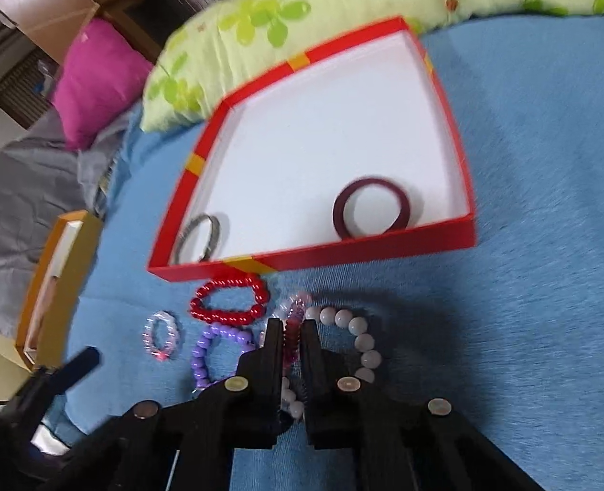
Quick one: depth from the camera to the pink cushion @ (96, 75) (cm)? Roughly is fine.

58

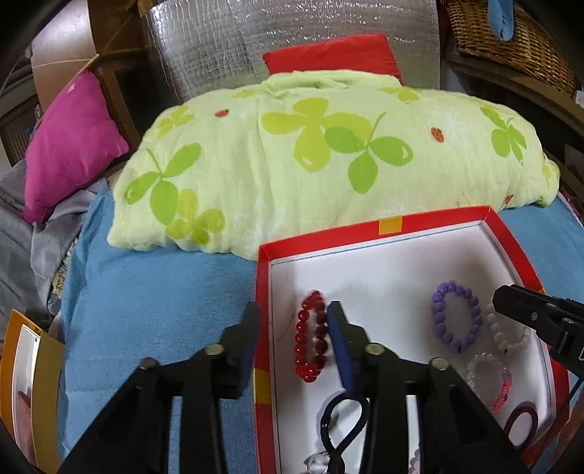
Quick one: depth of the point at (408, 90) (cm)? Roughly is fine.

21

